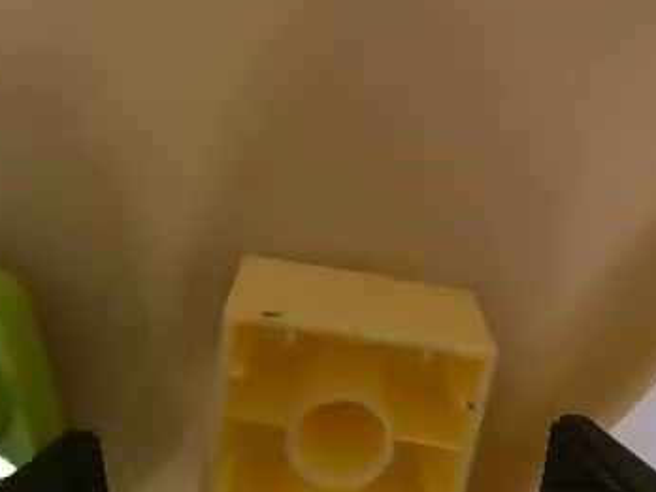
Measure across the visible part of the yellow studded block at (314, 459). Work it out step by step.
Physical size ≈ 3.1 cm
Edge pixels: (213, 448), (466, 476)
Size in the image = √((466 - 213)² + (476 - 448)²) = 255 px
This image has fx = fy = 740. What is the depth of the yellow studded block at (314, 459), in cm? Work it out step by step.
Depth = focal length · physical size / size in the image = 740 · 3.1 / 255 = 9.0 cm
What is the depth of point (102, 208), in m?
0.107
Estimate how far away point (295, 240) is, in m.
0.108
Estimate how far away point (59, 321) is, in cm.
11.1
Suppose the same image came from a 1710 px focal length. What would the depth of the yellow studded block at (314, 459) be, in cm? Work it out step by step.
Depth = focal length · physical size / size in the image = 1710 · 3.1 / 255 = 20.8 cm
